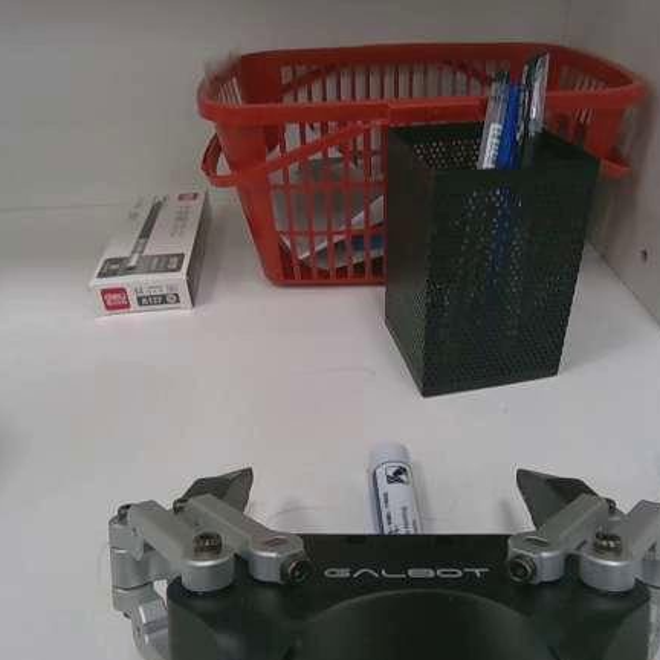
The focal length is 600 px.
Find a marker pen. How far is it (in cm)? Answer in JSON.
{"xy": [394, 501], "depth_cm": 21.0}
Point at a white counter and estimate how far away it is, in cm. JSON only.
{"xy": [106, 419], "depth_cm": 27.6}
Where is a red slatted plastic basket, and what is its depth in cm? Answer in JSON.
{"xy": [318, 158], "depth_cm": 31.5}
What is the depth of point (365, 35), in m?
0.437
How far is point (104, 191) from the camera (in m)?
0.494
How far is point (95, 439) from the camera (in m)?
0.265
